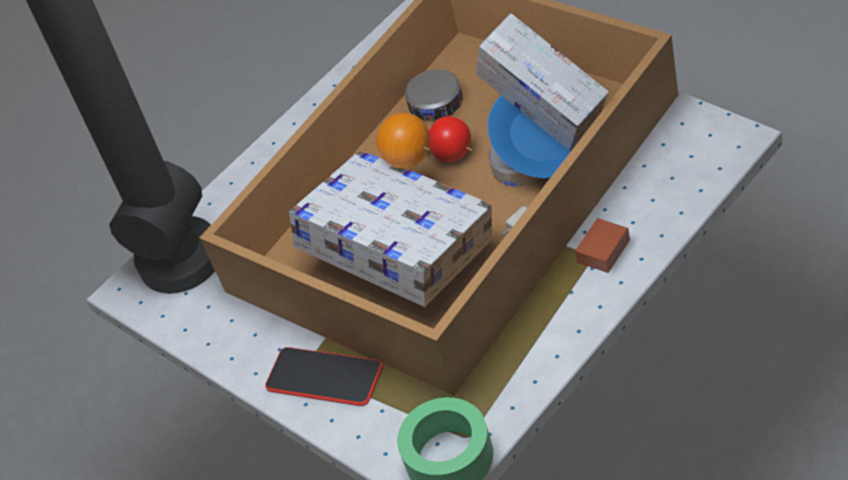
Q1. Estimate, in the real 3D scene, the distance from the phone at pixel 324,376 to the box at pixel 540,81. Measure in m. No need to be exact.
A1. 0.5 m

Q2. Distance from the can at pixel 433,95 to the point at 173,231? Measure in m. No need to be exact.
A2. 0.5 m

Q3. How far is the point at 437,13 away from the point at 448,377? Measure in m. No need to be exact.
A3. 0.7 m

